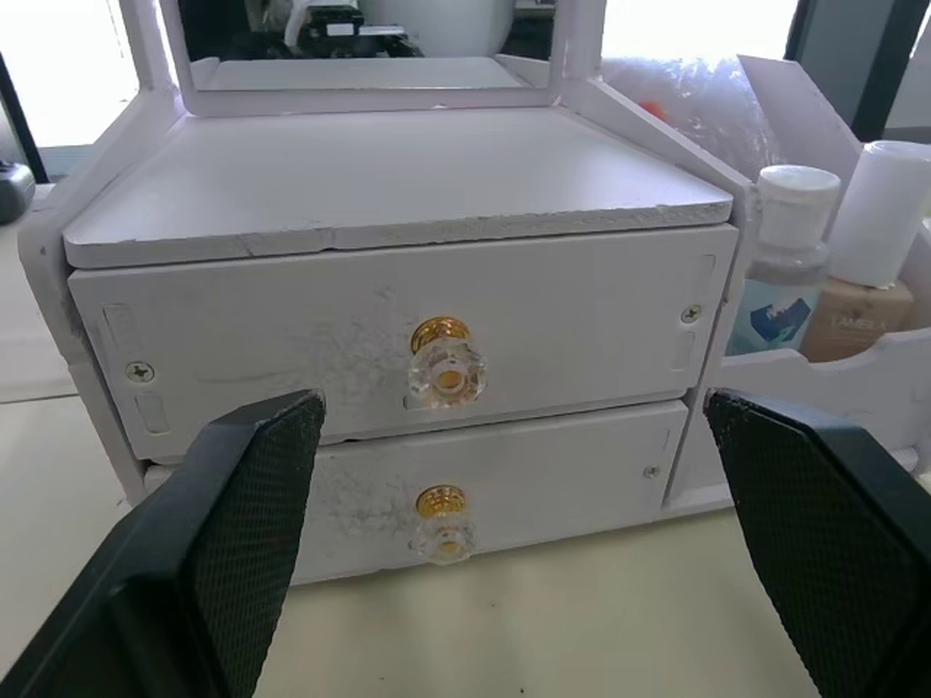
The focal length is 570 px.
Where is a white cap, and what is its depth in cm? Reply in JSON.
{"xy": [877, 224], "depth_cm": 18.9}
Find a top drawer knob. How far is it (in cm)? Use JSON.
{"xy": [447, 377], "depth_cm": 13.5}
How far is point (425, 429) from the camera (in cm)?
15.0
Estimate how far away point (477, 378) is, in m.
0.14
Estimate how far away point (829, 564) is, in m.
0.07
